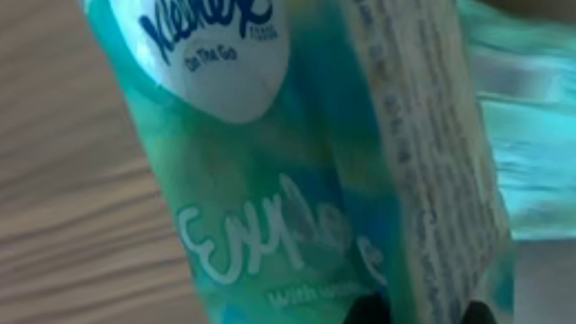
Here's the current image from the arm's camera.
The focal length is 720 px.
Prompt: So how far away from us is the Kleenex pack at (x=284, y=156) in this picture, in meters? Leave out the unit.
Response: 0.091

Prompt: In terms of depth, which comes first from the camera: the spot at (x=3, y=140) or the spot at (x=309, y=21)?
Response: spot at (x=309, y=21)

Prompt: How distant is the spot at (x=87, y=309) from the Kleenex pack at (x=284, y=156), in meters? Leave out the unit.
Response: 0.214

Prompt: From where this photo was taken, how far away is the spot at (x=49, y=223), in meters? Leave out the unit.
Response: 0.277

